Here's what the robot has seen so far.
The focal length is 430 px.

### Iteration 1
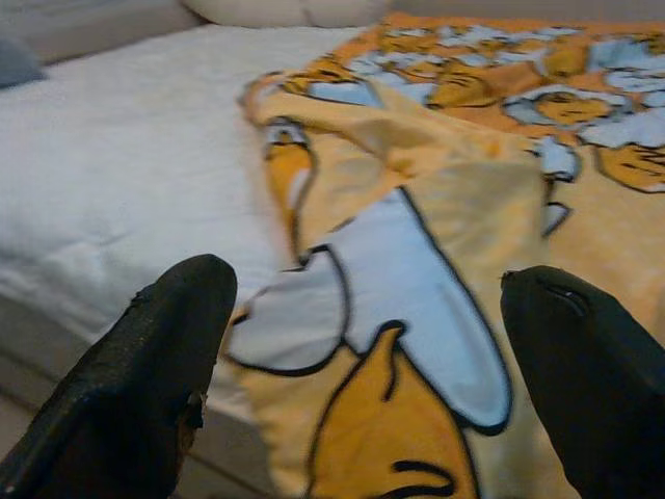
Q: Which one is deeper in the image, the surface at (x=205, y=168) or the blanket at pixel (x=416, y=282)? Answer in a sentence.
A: That would be the surface at (x=205, y=168).
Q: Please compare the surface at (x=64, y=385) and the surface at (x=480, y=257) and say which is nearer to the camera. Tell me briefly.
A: The surface at (x=64, y=385), it seems.
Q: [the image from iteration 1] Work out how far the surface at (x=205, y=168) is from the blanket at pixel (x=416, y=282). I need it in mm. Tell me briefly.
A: Straight line: 387 mm.
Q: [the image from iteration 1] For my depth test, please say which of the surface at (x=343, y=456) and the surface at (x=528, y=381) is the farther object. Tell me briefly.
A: The surface at (x=343, y=456), by depth.

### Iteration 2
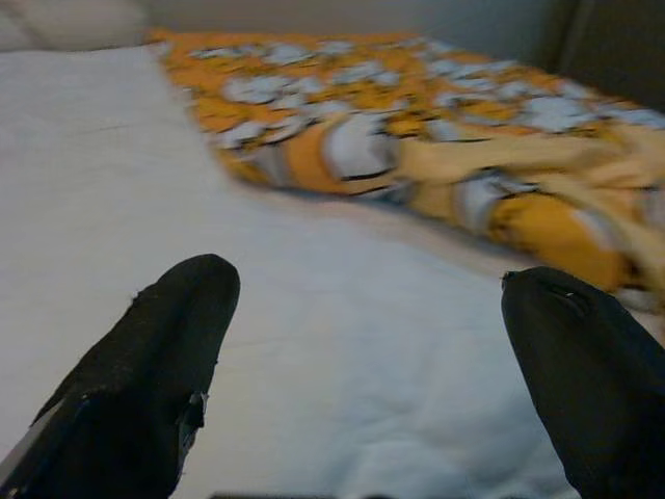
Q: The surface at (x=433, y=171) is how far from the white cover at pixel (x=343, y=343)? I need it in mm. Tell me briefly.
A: Roughly 201 mm in a straight line.
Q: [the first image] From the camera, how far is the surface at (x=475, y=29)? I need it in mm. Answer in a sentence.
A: The depth is 1118 mm.
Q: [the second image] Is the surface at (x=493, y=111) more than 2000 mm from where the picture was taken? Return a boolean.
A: False

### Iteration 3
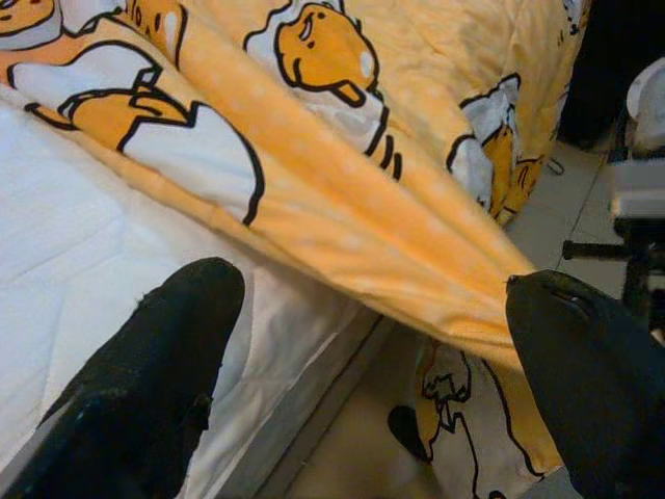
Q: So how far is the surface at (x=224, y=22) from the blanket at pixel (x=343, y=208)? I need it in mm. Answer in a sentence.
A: The distance is about 259 mm.
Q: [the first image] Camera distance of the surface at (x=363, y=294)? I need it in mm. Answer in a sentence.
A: It's 297 mm away.
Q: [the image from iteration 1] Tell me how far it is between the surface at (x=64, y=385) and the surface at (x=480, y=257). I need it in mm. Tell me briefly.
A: Around 291 mm, point to point.
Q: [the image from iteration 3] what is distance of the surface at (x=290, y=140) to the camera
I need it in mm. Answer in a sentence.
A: It's roughly 310 mm from the lens.
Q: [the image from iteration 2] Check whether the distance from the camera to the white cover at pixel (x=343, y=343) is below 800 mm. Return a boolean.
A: True
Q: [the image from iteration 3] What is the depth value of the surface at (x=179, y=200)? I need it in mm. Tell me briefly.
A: Maybe 295 mm.
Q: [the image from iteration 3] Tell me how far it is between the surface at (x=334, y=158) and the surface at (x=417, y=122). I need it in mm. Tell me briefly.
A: Best guess: 131 mm.
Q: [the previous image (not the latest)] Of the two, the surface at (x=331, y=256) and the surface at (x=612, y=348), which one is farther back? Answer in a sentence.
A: The surface at (x=331, y=256) is the farther one.
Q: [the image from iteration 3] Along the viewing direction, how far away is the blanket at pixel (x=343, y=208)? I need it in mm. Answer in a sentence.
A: It's 289 mm away.
